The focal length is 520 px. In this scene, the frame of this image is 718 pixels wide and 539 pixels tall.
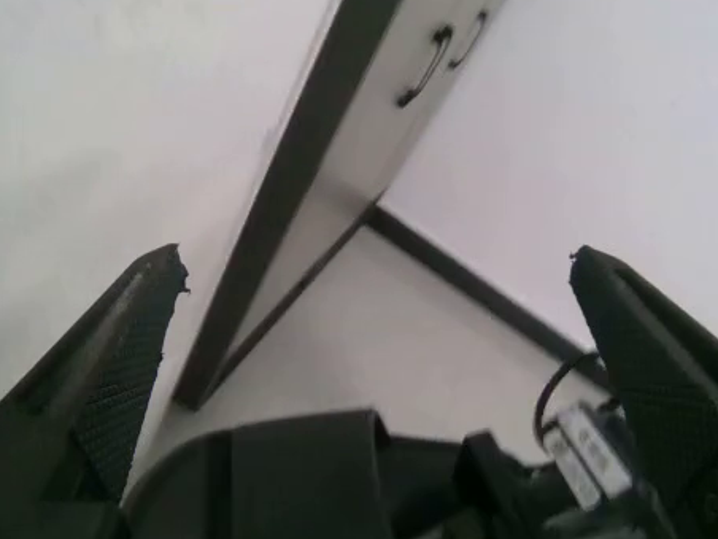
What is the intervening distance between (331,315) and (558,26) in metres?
0.661

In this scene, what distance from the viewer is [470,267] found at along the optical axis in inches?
47.94

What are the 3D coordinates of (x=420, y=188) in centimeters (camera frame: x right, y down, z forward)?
(13.2, -18.0, 115.9)

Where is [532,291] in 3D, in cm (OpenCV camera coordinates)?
(39.6, 5.2, 120.1)

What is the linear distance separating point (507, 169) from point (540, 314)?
14.24 inches

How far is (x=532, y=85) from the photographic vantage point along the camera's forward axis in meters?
0.991

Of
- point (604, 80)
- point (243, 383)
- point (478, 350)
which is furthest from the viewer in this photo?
point (478, 350)

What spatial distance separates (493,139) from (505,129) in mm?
31

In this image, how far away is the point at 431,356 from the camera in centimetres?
105.6

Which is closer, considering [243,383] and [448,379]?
[243,383]

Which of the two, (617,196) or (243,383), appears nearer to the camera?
(243,383)

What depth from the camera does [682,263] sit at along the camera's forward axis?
42.14 inches

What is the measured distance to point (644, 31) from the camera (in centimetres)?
90.1

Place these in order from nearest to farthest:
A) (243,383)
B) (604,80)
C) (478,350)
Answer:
(243,383) < (604,80) < (478,350)

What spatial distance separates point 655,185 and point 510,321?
0.423m

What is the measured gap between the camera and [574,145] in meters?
1.023

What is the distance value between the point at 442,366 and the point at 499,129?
1.607 feet

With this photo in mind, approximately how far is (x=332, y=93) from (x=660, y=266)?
0.959 metres

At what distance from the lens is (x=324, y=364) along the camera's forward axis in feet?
2.935

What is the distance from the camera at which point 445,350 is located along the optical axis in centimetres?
108.9

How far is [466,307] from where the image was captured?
1.232 m

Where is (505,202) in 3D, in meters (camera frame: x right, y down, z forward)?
(0.310, -0.142, 1.118)
